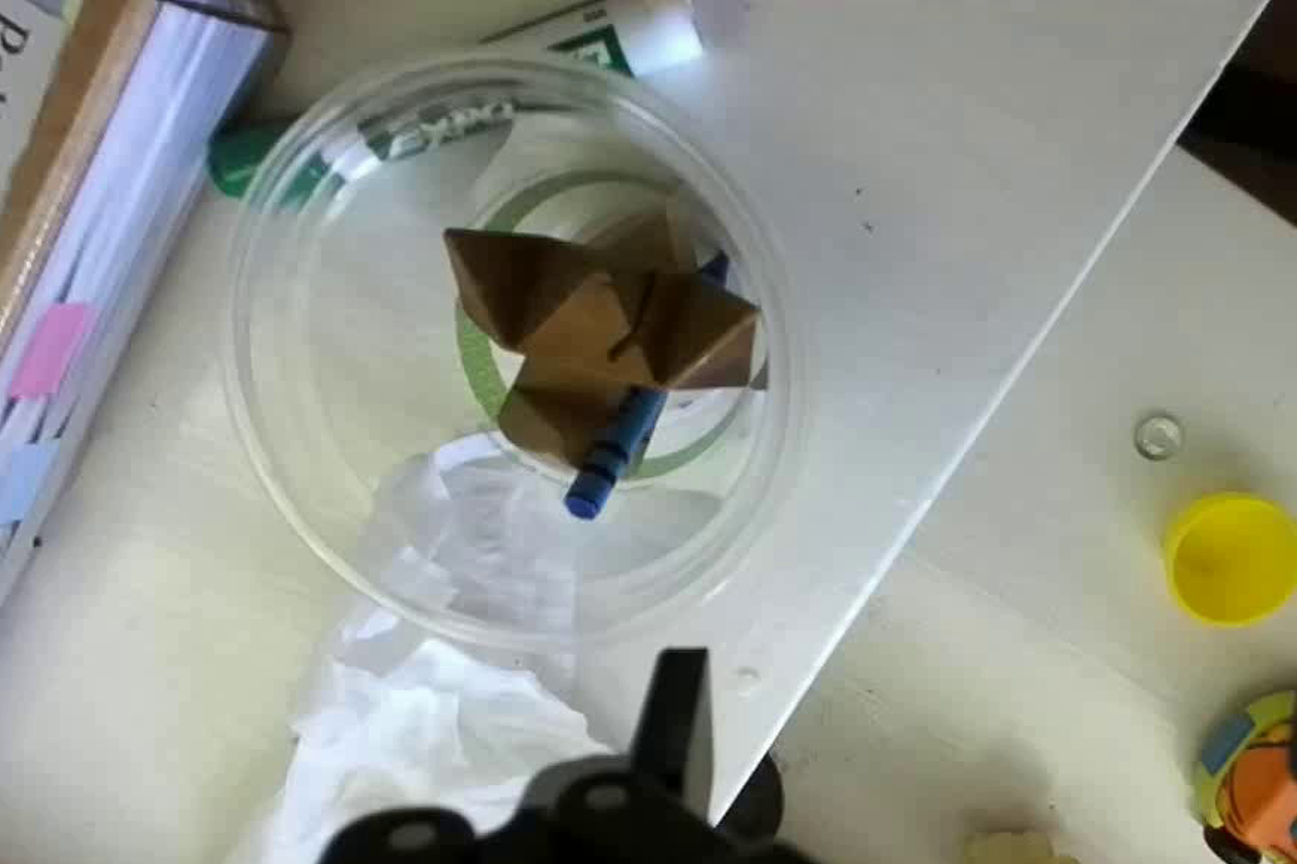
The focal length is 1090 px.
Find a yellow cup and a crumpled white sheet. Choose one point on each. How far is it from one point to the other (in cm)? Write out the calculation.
Yellow cup: pixel (1233, 562), depth ~ 51.6 cm
Crumpled white sheet: pixel (417, 744), depth ~ 31.2 cm
Gap across the image ~ 31.7 cm
Depth gap = 51.6 - 31.2 = 20.4 cm
Distance = sqrt(gap across the image**2 + depth gap**2) = sqrt(31.7**2 + 20.4**2) = 37.7 cm
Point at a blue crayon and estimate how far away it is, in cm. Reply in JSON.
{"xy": [613, 457], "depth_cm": 23.6}
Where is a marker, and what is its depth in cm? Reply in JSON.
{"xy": [613, 42], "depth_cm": 25.5}
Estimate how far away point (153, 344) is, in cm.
28.8
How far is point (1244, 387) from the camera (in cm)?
50.3
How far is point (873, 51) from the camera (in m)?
0.257
